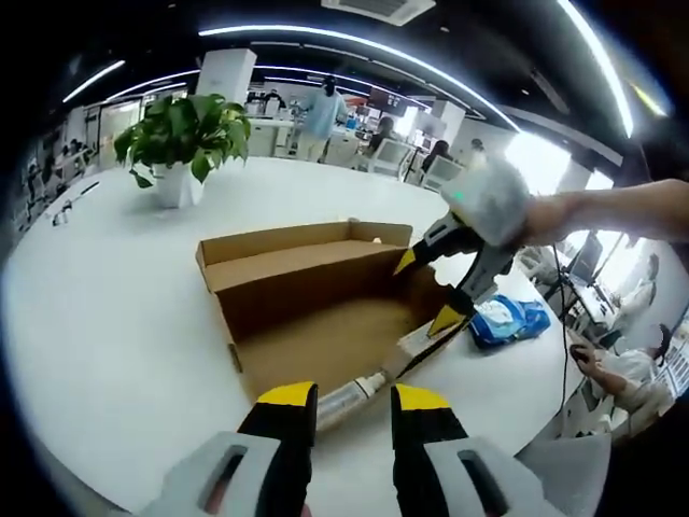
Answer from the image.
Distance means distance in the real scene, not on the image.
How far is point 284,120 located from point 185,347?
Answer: 513.2 centimeters.
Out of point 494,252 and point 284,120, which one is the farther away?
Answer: Point 284,120.
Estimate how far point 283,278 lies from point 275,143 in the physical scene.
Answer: 325.7 centimeters.
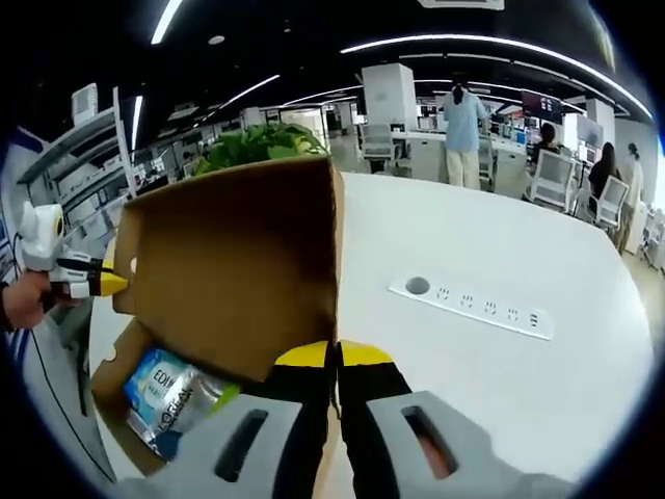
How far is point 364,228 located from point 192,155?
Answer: 624.6 centimeters.
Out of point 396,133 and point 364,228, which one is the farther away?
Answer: Point 396,133.
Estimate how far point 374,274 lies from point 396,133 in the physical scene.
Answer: 317.4 centimeters.
